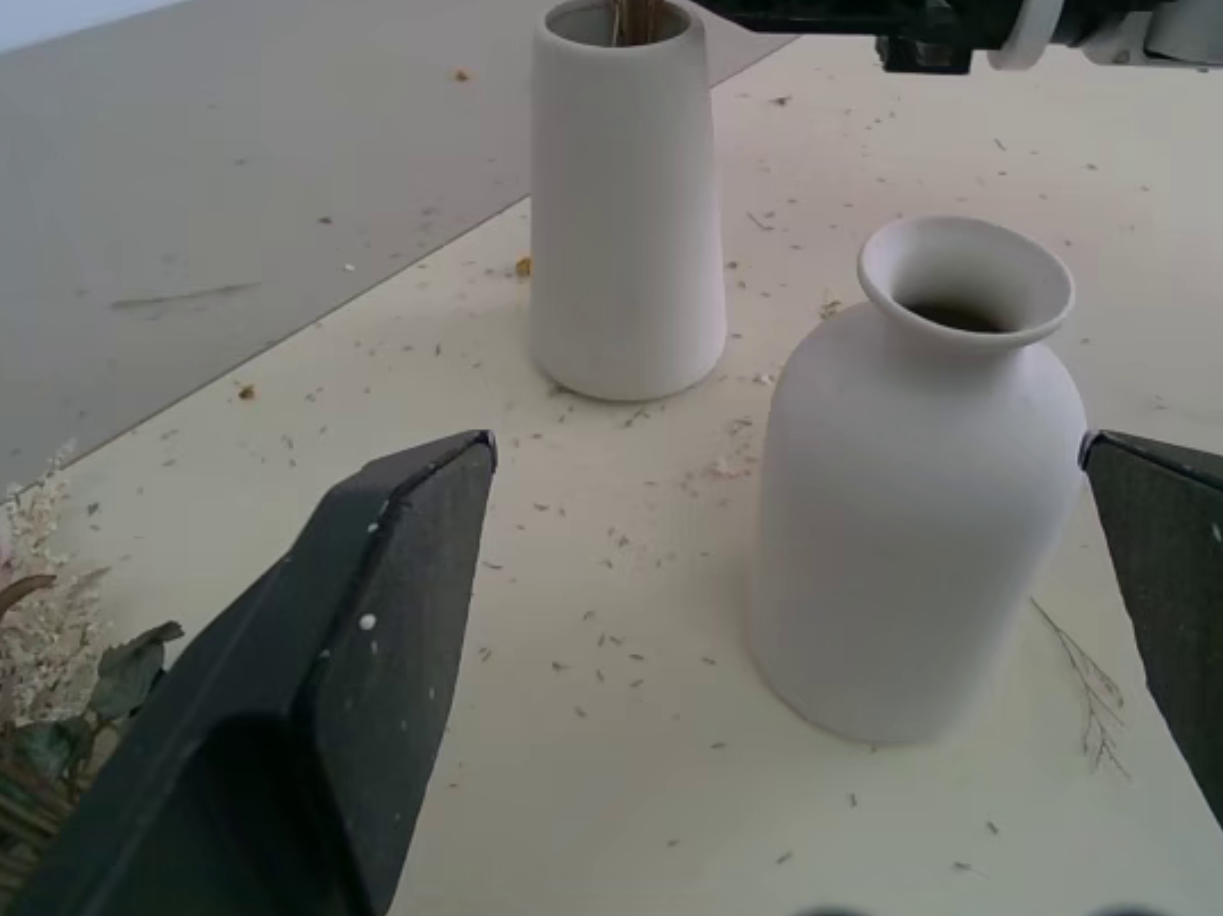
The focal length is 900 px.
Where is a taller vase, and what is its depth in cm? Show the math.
Position in the image: (630, 323)
Edges: (533, 198), (717, 198)
Apparent span = 717 - 533 = 184 px
Physical span: about 6.5 cm
Distance = focal length * physical span / apparent span = 900 * 6.5 / 184 = 31.8 cm
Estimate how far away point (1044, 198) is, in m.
0.479
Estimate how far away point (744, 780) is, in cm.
24.5
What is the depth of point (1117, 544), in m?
0.097
